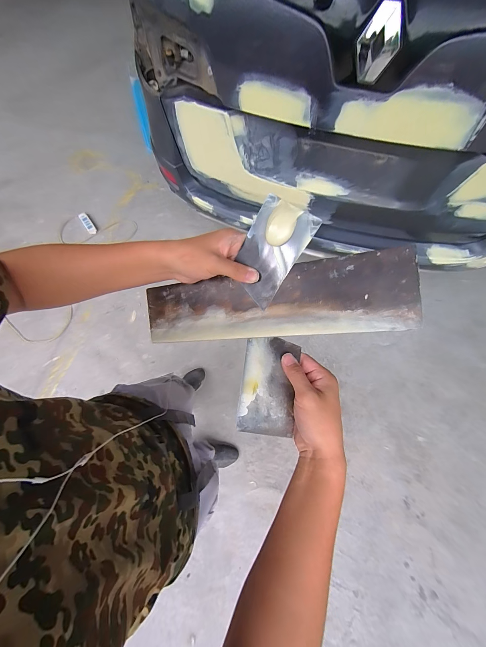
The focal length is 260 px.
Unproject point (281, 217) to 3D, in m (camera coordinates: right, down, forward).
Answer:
(0.046, -0.127, 0.312)

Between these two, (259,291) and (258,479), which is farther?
(258,479)

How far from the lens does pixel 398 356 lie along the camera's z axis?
1.387 m

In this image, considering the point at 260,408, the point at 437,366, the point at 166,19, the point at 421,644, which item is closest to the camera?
the point at 260,408

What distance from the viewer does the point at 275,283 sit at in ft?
1.086

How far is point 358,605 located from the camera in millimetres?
1010

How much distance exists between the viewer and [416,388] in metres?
1.316

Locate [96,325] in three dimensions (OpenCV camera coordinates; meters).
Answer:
(-0.855, 0.010, 1.515)

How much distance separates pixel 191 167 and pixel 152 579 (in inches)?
45.96

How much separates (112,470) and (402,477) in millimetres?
1342

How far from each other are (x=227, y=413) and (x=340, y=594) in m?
0.839

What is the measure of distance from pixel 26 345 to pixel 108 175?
1.318 metres

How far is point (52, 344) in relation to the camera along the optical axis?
4.810ft

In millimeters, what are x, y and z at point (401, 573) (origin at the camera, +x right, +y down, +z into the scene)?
(663, 1042, 1085)

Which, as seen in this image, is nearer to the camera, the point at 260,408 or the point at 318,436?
the point at 318,436

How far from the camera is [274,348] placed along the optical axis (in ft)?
1.149

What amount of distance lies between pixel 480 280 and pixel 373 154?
1226 mm

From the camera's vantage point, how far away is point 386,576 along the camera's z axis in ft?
3.486

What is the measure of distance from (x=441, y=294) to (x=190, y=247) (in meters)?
1.670

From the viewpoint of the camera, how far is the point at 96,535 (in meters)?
0.258

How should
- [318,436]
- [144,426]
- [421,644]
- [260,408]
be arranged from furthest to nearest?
[421,644] > [144,426] > [260,408] > [318,436]

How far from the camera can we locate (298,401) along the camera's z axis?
310 millimetres
